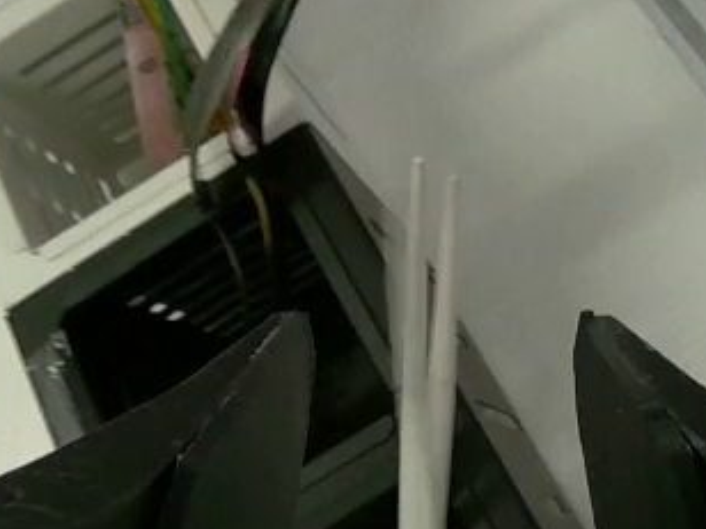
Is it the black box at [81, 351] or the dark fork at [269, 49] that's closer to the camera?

Looks like the dark fork.

